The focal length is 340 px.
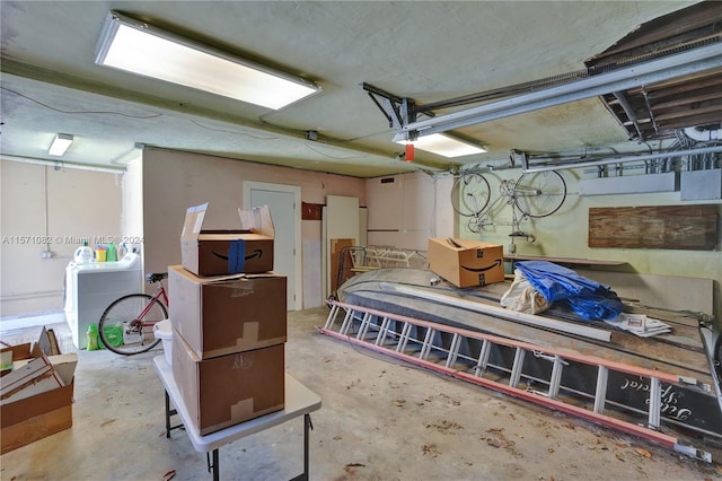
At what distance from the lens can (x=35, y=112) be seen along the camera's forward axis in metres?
2.83

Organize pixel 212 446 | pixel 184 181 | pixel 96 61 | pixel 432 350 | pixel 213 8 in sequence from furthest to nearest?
1. pixel 184 181
2. pixel 432 350
3. pixel 96 61
4. pixel 213 8
5. pixel 212 446

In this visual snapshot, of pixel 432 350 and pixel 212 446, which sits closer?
pixel 212 446

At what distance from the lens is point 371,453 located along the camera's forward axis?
6.84ft

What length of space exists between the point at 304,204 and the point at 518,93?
155 inches

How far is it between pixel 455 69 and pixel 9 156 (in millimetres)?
5683

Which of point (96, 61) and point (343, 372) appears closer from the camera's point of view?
point (96, 61)

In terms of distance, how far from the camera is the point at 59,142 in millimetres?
3764

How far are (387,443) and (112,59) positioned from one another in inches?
111

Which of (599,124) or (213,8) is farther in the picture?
(599,124)

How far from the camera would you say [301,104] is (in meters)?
2.80

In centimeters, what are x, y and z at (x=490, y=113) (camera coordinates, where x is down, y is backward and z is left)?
(-92, -249, -93)

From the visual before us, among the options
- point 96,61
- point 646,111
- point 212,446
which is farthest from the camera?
point 646,111

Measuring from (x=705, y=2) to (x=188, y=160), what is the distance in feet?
15.7

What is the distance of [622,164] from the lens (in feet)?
13.1

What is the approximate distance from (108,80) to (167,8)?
1.13 metres

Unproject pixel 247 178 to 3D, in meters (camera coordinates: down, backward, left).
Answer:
(-0.90, -5.04, 1.66)

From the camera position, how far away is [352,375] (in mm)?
3189

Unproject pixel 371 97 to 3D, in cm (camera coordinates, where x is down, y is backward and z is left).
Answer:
(-107, -259, -8)

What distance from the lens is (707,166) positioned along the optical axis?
137 inches

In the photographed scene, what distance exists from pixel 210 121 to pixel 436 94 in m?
1.96

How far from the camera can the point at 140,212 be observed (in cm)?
417

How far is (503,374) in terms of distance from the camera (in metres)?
3.13
